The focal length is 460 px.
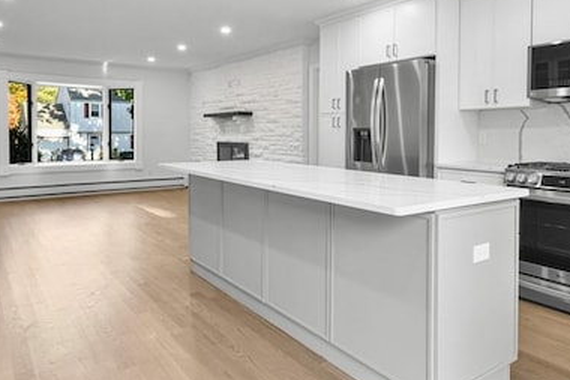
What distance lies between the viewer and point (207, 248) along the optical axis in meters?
3.64

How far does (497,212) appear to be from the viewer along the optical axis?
2.03 meters

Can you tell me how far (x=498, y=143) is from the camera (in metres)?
4.07

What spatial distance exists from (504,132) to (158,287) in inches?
126

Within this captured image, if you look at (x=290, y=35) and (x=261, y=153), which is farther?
(x=261, y=153)

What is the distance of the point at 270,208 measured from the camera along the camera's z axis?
282 centimetres

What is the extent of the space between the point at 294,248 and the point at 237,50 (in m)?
5.18

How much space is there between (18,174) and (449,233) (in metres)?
7.84

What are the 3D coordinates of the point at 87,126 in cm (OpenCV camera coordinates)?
(-370, -121, 854)

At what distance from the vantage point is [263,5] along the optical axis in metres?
4.48

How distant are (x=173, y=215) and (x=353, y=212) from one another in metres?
4.65

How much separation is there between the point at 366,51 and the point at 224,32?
2.19 m

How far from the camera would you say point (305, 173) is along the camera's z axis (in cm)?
294

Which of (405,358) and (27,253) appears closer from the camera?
(405,358)

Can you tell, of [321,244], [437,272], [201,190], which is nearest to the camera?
[437,272]

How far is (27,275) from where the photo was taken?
12.7 ft

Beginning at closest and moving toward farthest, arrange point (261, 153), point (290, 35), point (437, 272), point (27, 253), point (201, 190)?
point (437, 272) → point (201, 190) → point (27, 253) → point (290, 35) → point (261, 153)

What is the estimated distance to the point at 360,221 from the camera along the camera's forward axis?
2142mm

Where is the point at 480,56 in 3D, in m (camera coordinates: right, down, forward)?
(1.69, -1.15, 3.79)

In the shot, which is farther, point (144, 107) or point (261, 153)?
point (144, 107)

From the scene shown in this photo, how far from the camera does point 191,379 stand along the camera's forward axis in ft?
7.54

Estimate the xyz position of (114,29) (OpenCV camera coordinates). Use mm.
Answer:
(-2148, -2034, 5598)

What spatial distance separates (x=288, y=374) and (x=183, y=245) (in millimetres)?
2692
